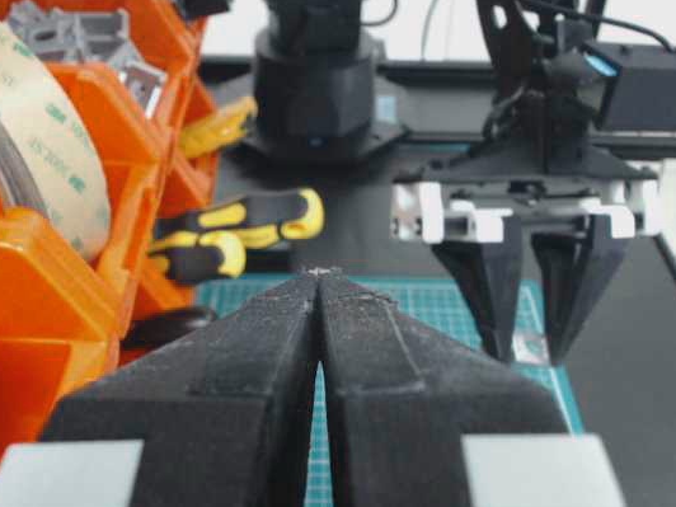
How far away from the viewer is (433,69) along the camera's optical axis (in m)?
0.959

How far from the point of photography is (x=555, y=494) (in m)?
0.066

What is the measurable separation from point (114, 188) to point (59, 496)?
11.16 inches

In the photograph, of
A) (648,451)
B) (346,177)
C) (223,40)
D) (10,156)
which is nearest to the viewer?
(10,156)

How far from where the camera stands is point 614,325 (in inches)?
24.94

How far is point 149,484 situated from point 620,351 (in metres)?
0.593

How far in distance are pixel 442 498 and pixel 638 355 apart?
0.587 m

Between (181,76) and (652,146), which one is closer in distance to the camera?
(181,76)

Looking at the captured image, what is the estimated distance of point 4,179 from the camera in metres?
0.250

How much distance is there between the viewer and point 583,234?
39.1cm

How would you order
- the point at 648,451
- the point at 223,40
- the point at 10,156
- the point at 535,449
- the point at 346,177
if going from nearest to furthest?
the point at 535,449, the point at 10,156, the point at 648,451, the point at 346,177, the point at 223,40

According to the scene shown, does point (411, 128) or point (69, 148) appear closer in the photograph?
point (69, 148)

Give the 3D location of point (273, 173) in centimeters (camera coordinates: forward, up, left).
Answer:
(78.0, 7.7, 6.2)

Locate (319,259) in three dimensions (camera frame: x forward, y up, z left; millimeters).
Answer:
(680, -5, 15)

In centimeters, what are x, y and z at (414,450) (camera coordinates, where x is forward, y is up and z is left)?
(7.1, -1.7, -0.7)

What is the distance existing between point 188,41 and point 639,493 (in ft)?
1.264

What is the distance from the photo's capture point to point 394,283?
25.97 inches

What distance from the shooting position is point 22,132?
241mm

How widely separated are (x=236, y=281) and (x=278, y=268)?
0.125 feet

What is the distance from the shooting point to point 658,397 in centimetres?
57.5

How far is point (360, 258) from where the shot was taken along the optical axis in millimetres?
684

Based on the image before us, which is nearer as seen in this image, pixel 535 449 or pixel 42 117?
pixel 535 449

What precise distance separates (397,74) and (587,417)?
1.712ft
